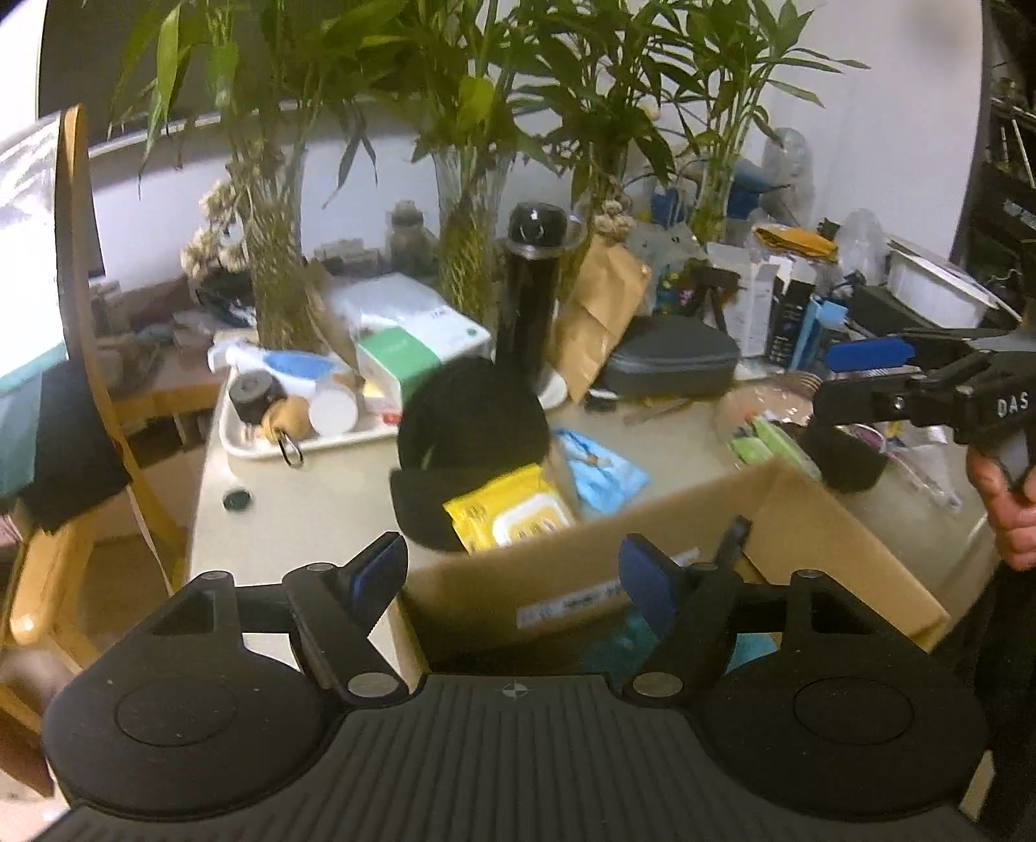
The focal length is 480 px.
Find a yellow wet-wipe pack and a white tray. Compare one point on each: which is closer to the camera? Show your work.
Yellow wet-wipe pack: pixel (516, 507), depth ~ 35.2 cm
White tray: pixel (239, 442), depth ~ 48.8 cm
Compare the depths: 35.2 < 48.8
Answer: yellow wet-wipe pack
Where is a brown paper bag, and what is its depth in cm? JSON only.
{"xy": [599, 311], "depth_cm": 60.4}
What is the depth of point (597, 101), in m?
0.54
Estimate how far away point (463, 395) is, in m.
0.43
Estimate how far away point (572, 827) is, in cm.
3.6
